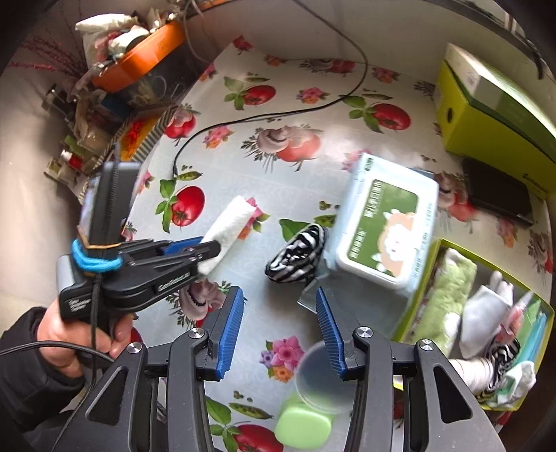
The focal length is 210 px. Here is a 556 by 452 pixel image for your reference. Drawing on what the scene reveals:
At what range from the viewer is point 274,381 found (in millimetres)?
203

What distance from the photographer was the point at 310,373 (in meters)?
0.15

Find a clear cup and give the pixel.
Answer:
(320, 376)

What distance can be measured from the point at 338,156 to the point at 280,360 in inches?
10.41

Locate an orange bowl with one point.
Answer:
[139, 59]

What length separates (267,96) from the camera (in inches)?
13.54

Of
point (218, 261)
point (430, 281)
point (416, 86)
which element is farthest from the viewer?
point (416, 86)

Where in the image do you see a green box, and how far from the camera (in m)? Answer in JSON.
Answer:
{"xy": [431, 268], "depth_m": 0.168}

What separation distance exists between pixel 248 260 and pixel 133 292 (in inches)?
6.04

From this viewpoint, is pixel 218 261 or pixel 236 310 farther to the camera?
pixel 218 261

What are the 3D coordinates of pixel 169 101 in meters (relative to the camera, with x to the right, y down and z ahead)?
(-0.286, -0.358, 0.431)

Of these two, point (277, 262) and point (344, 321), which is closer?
point (344, 321)

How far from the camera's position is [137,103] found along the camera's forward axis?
1.416ft

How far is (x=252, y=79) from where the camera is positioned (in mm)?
365

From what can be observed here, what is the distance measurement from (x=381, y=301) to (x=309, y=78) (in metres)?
0.41

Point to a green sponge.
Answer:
(302, 428)

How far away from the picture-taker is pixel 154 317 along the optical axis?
26.6cm

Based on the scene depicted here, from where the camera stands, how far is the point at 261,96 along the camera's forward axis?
348 millimetres

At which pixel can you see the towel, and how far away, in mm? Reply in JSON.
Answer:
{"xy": [229, 223], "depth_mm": 244}

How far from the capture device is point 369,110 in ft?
0.92

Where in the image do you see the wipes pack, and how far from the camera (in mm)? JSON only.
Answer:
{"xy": [386, 223], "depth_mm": 161}

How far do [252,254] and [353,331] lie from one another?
7.39 inches

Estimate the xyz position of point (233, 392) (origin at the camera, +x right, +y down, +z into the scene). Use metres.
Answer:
(-0.055, 0.192, 0.208)
